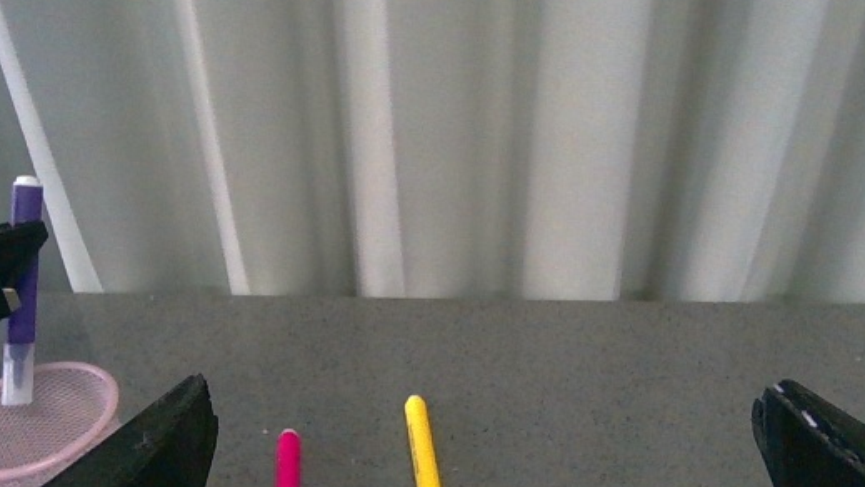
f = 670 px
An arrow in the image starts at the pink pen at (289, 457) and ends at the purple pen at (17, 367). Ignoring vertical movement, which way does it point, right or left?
left
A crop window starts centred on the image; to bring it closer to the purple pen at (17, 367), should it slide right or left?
left
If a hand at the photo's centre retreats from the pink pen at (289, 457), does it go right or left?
right
